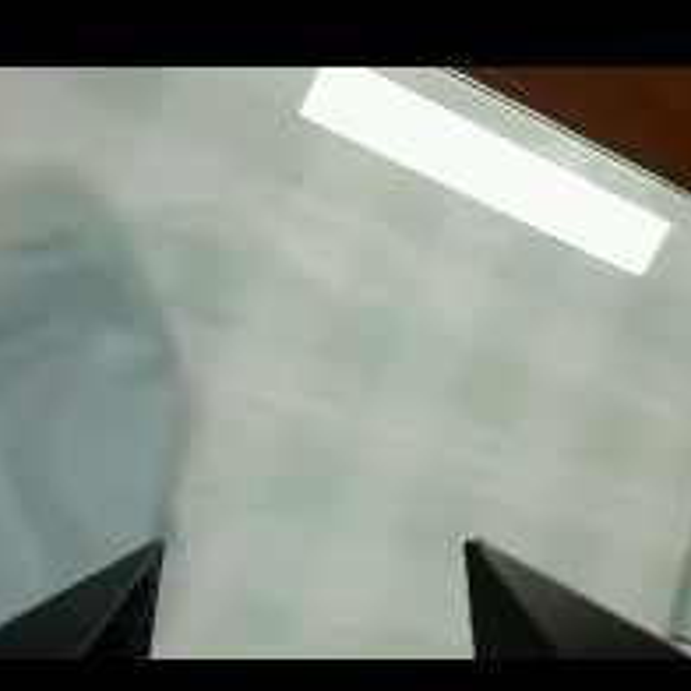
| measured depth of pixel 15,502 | 32.3 cm |
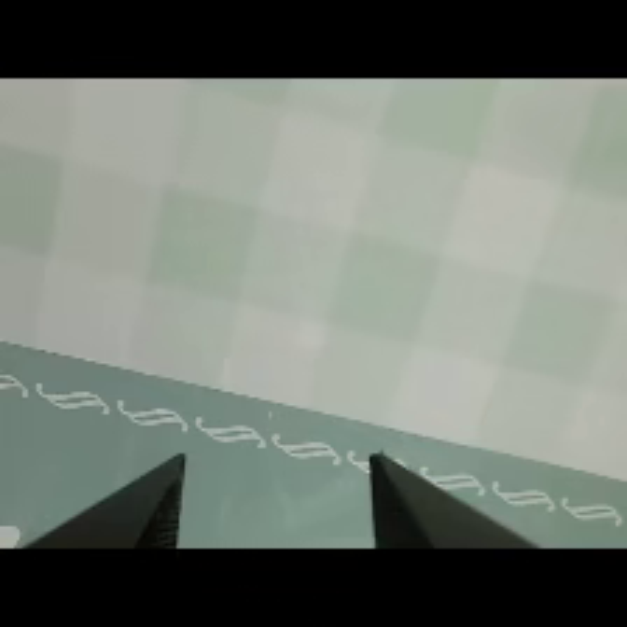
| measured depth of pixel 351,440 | 29.4 cm |
